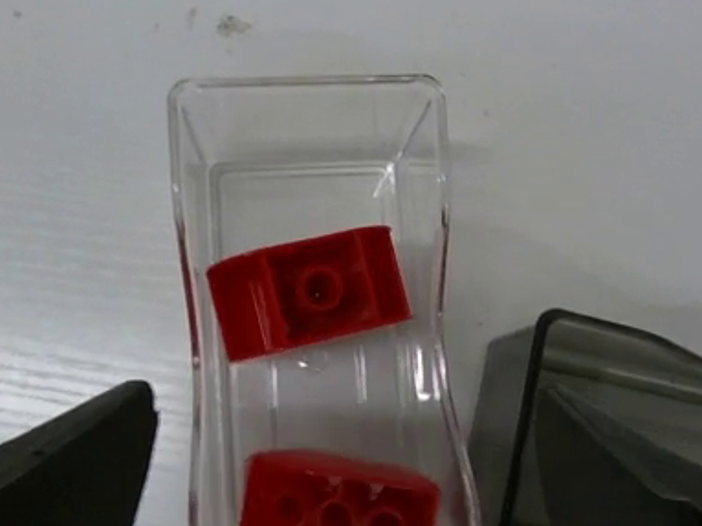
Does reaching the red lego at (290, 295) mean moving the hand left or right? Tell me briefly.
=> For the red lego at (290, 295), it's left.
